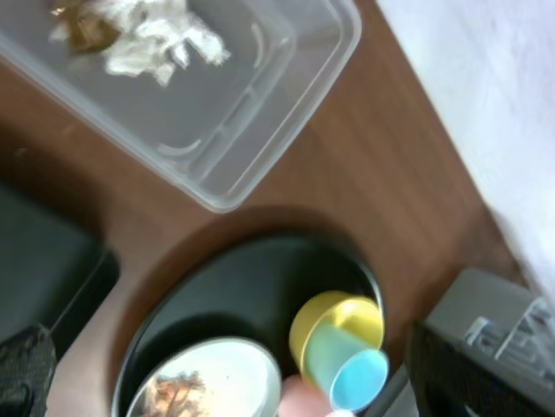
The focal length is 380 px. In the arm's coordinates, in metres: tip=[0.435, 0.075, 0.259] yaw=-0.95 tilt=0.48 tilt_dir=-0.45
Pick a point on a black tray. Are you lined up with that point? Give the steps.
Black tray: at (244, 294)
Spot straight below the gripper: (106, 182)
Error right in the image ≈ 0.139 m
Error up in the image ≈ -0.135 m
Image right, in the arm's axes = (cos(yaw), sin(yaw)) = (cos(-0.95), sin(-0.95)) = (0.582, -0.813)
Image up, in the arm's axes = (-sin(yaw), cos(yaw)) = (0.813, 0.582)
Move = error right * image right + error up * image up = 0.139 * (0.582, -0.813) + (-0.135) * (0.813, 0.582) = (-0.029, -0.192) m
Goal = tip + move = (0.435, 0.075) + (-0.029, -0.192) = (0.406, -0.117) m
Distance to move = sqrt((-0.029)^2 + (-0.192)^2) = 0.194 m
Lined up (within 0.02 m)? 0.194 >= 0.02, so no
